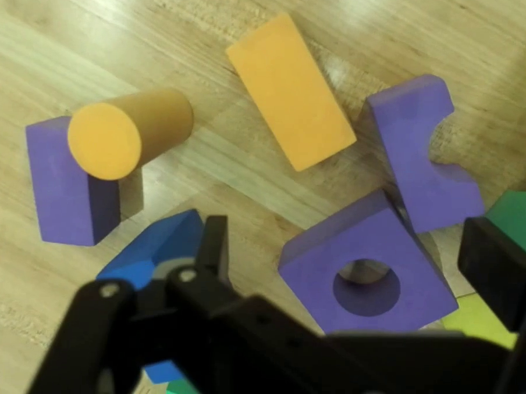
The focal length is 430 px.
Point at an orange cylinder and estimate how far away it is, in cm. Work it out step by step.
Pixel: (127, 128)
Opposite edges: (122, 96), (140, 165)
Size in pixels = sqrt((140 - 122)**2 + (165 - 96)**2) = 71 px
True size ~ 3.5 cm
Depth = focal length * true size / size in pixels = 430 * 3.5 / 71 = 21.2 cm
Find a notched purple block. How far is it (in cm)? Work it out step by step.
Pixel: (78, 206)
Opposite edges: (65, 116), (84, 245)
Size in pixels = sqrt((84 - 65)**2 + (245 - 116)**2) = 130 px
True size ~ 8.2 cm
Depth = focal length * true size / size in pixels = 430 * 8.2 / 130 = 27.1 cm
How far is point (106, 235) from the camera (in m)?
0.285
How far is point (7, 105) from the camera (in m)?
0.295
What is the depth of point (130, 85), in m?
0.276
